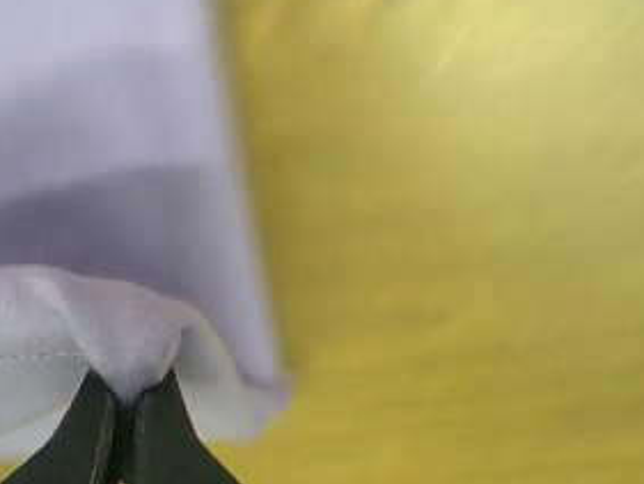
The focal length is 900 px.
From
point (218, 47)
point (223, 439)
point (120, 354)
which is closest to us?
point (120, 354)

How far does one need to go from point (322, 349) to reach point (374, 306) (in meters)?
0.018

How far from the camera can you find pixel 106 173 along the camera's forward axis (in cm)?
19.9

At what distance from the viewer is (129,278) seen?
20.9cm

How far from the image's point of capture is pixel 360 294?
8.67 inches

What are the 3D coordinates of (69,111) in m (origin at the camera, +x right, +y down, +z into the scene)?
(-0.055, -0.029, 0.192)

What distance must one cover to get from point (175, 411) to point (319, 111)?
0.096m

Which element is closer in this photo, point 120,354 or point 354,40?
point 120,354

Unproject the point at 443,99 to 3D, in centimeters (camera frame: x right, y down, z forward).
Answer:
(2.5, -3.0, 19.9)

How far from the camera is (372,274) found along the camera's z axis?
0.715 feet

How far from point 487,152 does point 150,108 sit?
0.074m

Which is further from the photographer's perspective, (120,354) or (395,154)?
(395,154)

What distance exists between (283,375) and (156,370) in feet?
0.302

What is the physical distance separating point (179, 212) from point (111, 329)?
68 mm

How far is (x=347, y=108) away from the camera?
0.199 m

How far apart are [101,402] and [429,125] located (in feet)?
0.349

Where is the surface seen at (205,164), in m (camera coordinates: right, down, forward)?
(-0.026, -0.017, 0.200)

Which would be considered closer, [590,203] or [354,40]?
[354,40]

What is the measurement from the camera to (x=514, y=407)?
0.778 feet

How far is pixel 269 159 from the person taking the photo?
0.667ft

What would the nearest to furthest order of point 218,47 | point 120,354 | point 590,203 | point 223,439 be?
point 120,354 < point 218,47 < point 590,203 < point 223,439

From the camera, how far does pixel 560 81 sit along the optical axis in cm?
19.9

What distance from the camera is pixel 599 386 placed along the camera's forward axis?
0.773 feet
